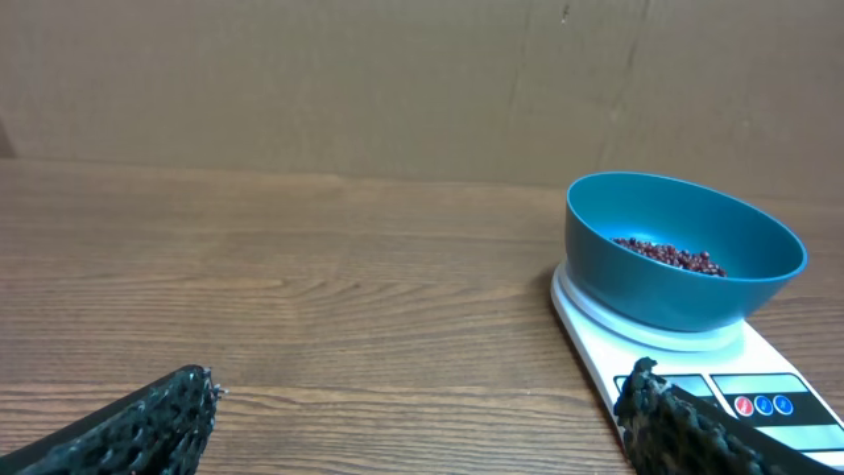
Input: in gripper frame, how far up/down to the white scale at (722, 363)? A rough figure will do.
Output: down by 6 in
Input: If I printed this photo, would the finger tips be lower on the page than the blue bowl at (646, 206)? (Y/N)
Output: Y
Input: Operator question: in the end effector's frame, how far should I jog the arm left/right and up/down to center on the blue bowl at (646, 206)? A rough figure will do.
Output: right by 8 in; down by 3 in
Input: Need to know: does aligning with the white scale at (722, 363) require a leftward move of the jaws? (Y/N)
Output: N
